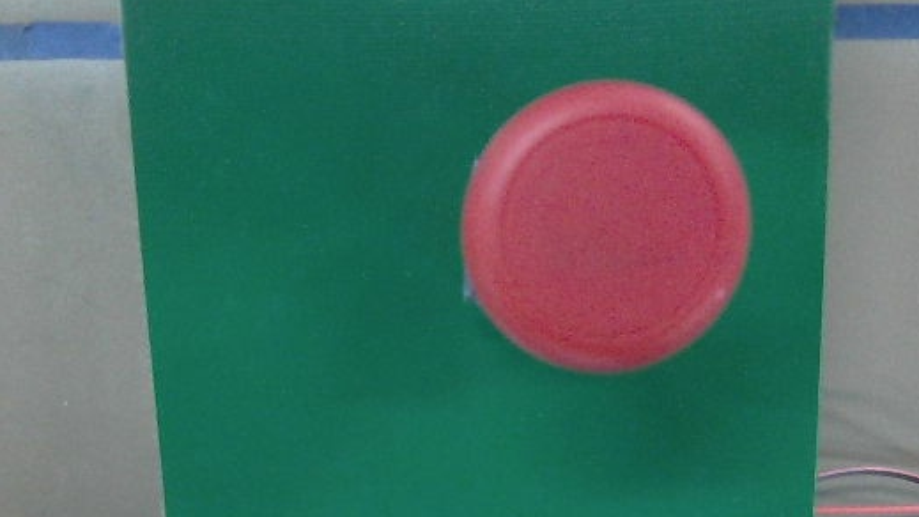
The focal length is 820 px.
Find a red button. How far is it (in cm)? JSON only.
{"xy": [604, 218], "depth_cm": 16.7}
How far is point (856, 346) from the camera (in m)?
0.259
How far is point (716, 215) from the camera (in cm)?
17.0
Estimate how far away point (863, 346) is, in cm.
25.9
